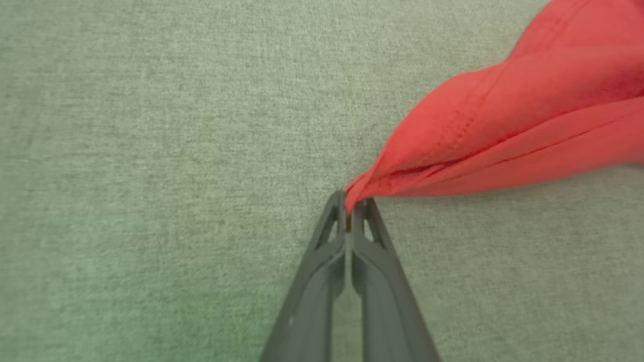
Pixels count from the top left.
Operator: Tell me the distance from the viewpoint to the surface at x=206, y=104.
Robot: ~12.7 cm.
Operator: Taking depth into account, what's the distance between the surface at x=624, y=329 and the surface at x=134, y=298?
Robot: ~18.3 cm.
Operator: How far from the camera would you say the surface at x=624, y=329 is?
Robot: ~11.6 cm.
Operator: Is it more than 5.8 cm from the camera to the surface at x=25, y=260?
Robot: Yes.
